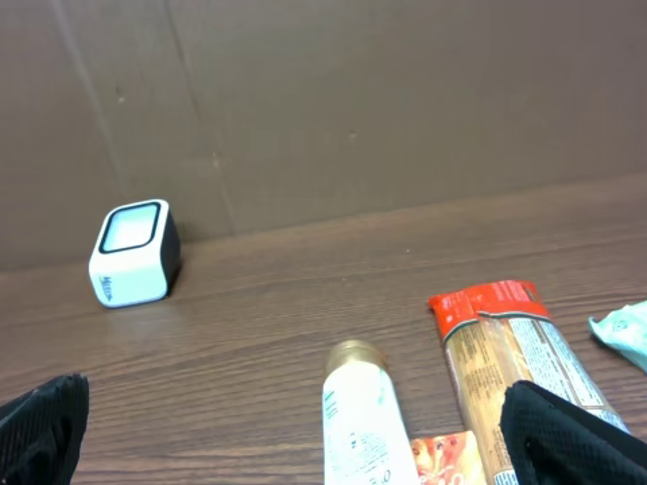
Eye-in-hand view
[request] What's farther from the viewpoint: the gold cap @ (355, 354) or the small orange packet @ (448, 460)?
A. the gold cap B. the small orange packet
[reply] A.
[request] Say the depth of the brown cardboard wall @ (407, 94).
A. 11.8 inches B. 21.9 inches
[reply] B.
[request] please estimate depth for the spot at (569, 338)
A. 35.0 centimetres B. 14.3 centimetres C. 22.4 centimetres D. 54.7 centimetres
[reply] A.
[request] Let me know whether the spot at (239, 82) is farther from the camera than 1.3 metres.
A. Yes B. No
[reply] B.
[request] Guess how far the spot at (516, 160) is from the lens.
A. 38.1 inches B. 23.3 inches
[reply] B.
